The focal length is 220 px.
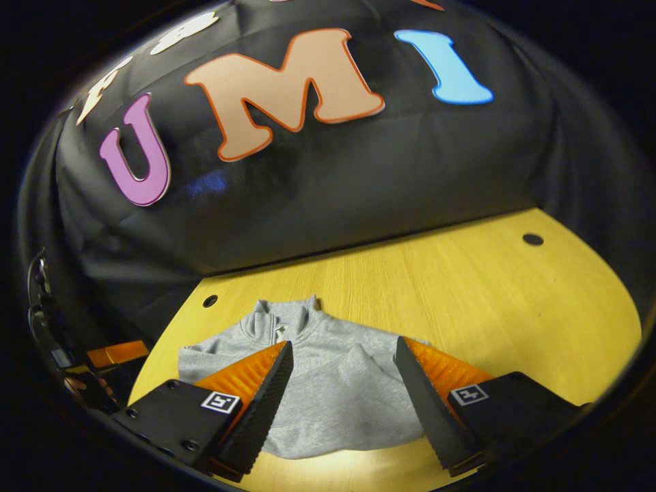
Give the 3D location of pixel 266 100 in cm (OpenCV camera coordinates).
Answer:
(-11.9, -30.6, 31.1)

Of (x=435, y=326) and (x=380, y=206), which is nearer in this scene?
(x=435, y=326)

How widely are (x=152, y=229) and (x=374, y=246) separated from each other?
0.627 meters

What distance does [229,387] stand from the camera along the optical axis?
3.03 inches

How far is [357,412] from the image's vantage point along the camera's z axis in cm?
18.8

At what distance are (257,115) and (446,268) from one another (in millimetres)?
511

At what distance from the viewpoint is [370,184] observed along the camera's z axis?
1.323 ft

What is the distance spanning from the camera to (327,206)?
439mm

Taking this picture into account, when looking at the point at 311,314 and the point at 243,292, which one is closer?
the point at 311,314

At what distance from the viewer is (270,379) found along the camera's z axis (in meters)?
0.089

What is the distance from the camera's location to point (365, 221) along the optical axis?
456mm

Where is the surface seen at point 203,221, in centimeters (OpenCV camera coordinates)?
(-30.1, -7.0, 47.0)

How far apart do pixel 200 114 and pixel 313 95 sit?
234 mm

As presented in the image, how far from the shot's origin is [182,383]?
0.063 metres

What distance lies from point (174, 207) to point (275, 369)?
0.524m

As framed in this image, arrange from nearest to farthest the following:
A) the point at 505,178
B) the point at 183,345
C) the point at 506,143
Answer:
the point at 506,143
the point at 505,178
the point at 183,345

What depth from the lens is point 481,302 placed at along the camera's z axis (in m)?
0.300

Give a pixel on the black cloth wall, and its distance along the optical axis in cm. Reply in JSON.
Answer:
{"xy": [338, 184], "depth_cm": 41.1}
